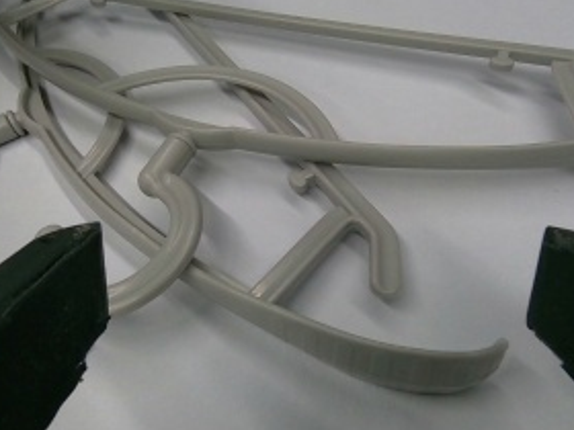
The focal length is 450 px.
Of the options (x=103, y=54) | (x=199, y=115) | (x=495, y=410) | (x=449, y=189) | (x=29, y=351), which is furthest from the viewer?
(x=103, y=54)

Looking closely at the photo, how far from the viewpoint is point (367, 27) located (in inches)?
9.54

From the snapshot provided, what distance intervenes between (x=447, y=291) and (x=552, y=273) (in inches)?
2.94

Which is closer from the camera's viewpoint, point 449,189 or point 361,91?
point 449,189

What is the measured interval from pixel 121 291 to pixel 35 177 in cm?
9.6

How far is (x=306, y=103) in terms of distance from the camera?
21.2 cm

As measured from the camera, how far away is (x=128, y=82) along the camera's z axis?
0.227m

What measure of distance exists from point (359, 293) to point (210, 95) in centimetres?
13.2

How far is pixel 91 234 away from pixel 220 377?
0.087 m

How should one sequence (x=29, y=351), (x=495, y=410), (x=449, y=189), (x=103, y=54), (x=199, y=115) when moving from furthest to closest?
(x=103, y=54), (x=199, y=115), (x=449, y=189), (x=495, y=410), (x=29, y=351)

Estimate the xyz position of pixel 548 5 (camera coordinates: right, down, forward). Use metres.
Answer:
(0.150, -0.121, 0.257)

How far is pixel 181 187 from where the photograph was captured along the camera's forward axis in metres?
0.166

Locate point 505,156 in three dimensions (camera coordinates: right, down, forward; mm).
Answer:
(86, -23, 178)

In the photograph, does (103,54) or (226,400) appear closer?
(226,400)

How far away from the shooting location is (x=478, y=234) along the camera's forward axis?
0.169m

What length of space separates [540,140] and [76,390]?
8.13 inches

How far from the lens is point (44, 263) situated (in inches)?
2.54

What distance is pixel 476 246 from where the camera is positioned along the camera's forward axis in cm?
16.6

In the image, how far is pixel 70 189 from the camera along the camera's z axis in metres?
0.194

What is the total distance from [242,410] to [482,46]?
196 millimetres

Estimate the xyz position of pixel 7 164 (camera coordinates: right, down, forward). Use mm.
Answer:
(-134, -24, 207)

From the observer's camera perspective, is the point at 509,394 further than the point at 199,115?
No

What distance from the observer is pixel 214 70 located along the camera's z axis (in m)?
0.226
